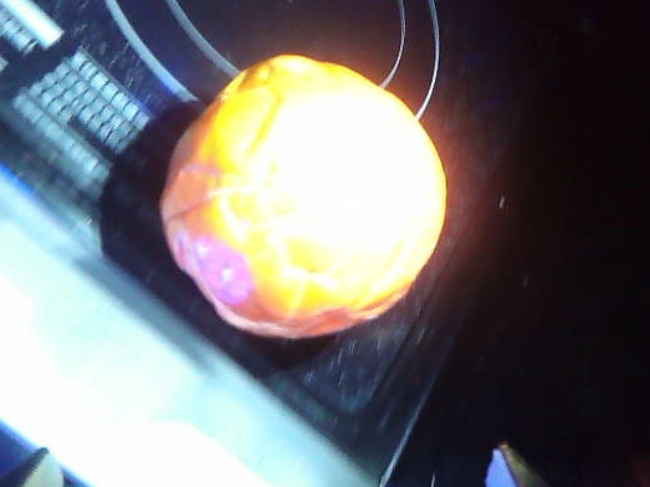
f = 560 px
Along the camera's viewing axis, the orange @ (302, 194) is 12.8 cm out.
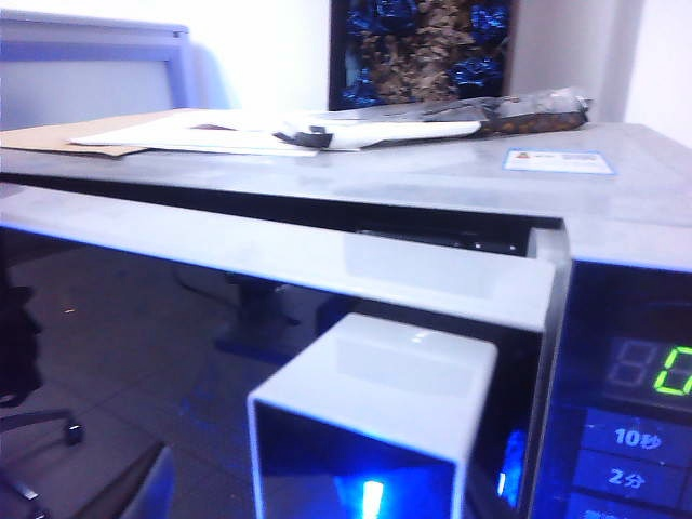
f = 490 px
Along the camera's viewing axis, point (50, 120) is 50.7 cm out.
